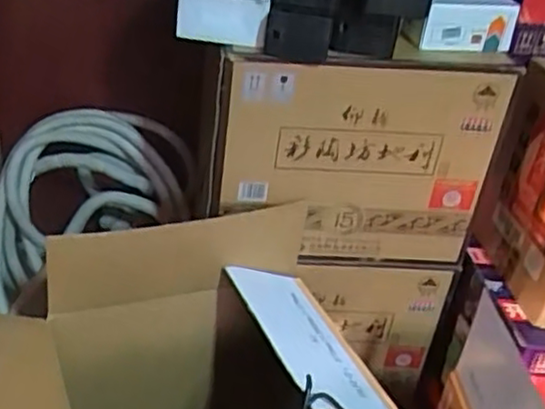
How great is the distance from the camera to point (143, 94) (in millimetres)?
1241

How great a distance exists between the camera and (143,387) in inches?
39.64

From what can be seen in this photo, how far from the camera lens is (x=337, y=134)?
0.915 m

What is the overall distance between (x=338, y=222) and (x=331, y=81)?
0.223 meters

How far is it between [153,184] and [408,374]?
0.554m

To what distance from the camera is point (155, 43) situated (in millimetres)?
1180

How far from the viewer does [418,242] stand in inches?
40.31

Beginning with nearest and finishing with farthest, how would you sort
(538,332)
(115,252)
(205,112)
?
(115,252), (538,332), (205,112)

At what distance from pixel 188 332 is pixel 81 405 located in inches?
7.52

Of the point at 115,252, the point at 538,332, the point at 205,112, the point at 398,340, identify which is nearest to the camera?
the point at 115,252

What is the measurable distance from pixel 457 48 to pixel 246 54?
0.981 ft

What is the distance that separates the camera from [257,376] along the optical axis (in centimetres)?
103.0

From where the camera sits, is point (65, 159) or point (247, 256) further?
point (65, 159)

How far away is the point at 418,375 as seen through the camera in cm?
115.5

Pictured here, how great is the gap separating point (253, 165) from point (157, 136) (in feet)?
1.287

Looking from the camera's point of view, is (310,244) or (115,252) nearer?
(115,252)

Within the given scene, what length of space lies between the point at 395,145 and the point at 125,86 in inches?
21.56

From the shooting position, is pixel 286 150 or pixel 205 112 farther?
pixel 205 112

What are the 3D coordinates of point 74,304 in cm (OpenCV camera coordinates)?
(-26.4, 13.4, 87.4)

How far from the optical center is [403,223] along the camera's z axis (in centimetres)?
100.7

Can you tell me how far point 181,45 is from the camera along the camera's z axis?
1172 mm

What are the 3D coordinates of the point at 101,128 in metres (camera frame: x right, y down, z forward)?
(-0.327, -0.145, 1.250)

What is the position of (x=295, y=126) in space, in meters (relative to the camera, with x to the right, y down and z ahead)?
(0.029, -0.103, 0.902)
